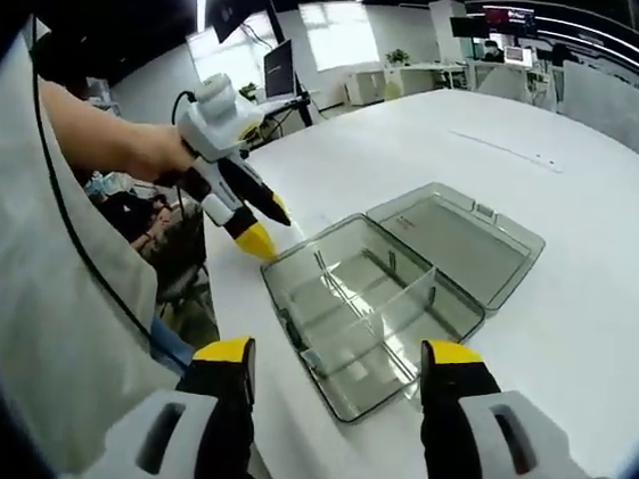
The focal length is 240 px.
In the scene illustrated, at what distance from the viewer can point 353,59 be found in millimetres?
3721

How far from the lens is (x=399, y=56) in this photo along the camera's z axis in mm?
3047

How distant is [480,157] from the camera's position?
356 millimetres

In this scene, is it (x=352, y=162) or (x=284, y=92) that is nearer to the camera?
(x=352, y=162)

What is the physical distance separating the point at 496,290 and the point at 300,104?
85.7 centimetres

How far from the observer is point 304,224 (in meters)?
0.340

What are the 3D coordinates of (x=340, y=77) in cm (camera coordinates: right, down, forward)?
(36.5, -313.2, 388.2)

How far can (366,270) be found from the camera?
0.246 metres

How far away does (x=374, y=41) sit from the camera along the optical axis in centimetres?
356.7

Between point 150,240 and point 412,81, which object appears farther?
point 412,81

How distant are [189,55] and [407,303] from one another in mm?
4493

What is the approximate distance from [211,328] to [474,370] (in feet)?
4.577

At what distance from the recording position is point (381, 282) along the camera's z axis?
0.229 meters

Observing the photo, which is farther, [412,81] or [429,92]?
[412,81]

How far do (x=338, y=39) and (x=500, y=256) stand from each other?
16.409 feet

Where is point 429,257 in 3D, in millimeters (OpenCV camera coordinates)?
(107, 18, 216)

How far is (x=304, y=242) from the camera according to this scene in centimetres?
23.6

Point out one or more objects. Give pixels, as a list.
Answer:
- white table [584,241]
- clear box [368,315]
